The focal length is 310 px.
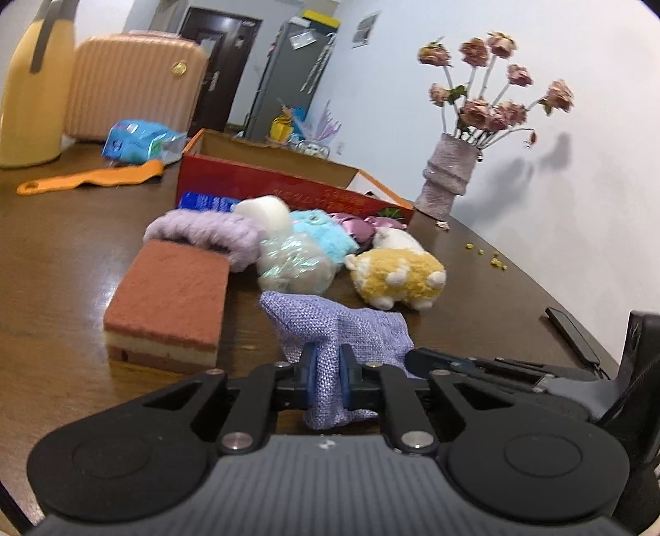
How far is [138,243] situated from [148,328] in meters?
0.151

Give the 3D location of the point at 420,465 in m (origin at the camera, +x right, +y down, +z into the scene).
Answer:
(0.018, 0.038, 0.051)

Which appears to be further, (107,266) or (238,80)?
(238,80)

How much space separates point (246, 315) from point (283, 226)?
88 millimetres

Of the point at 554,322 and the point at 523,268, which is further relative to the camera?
the point at 523,268

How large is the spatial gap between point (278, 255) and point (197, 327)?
0.102m

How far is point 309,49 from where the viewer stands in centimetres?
252.5

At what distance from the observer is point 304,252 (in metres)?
0.250

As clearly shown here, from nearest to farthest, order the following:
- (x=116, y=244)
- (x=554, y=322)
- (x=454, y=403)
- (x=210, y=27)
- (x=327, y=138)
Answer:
(x=454, y=403) < (x=116, y=244) < (x=554, y=322) < (x=327, y=138) < (x=210, y=27)

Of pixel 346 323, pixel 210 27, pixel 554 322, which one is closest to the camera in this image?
pixel 346 323

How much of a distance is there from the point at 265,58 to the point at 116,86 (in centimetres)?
451.4

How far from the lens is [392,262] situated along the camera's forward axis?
287 millimetres

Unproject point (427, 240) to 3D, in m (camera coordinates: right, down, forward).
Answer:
(0.198, -0.069, 0.598)

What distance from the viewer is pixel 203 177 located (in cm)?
32.8

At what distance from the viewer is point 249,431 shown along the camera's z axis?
0.062 m

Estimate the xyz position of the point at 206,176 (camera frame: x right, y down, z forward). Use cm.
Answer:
(-14.4, -11.6, 32.9)

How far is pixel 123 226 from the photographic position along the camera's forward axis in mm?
266

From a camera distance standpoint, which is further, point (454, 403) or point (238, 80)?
point (238, 80)

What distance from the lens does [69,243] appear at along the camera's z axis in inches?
8.27

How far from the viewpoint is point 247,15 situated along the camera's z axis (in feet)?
10.774

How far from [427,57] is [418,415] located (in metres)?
0.686

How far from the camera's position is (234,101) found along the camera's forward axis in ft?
13.325

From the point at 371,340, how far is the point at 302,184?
25.2 centimetres
